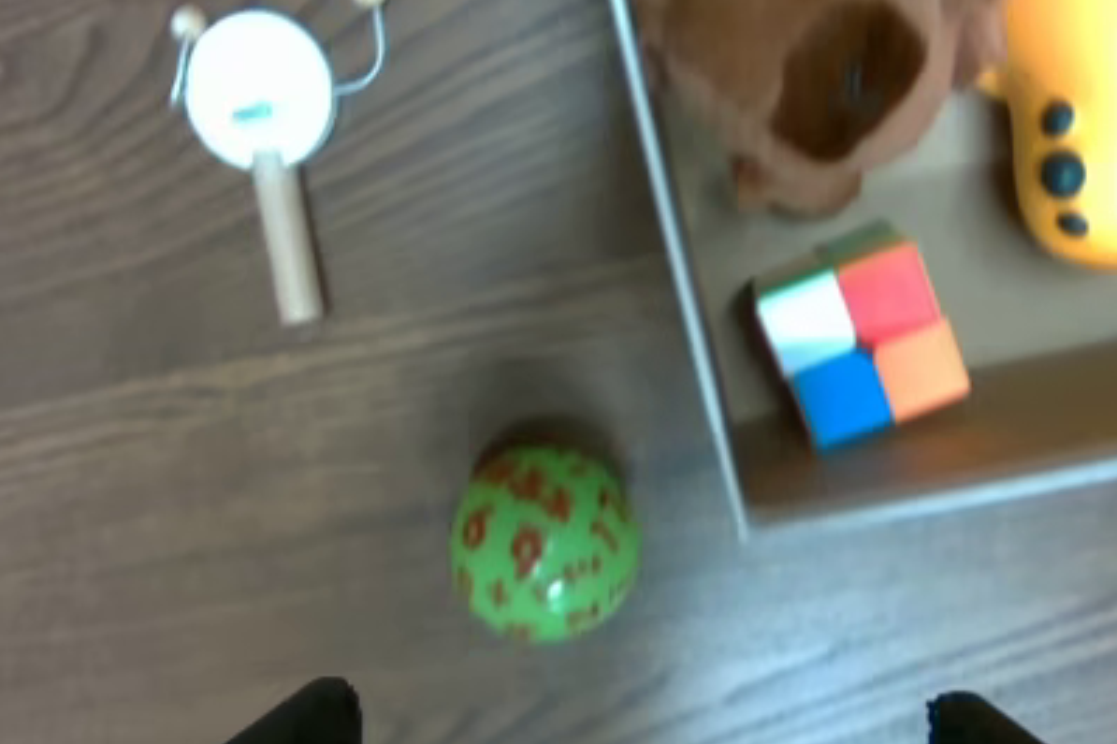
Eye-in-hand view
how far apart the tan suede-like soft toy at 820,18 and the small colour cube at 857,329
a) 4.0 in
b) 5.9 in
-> a) 4.0 in
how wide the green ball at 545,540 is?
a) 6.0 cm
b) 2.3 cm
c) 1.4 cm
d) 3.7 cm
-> a) 6.0 cm
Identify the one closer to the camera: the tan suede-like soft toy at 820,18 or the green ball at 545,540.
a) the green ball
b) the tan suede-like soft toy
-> b) the tan suede-like soft toy
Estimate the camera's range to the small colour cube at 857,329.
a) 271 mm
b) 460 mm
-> a) 271 mm
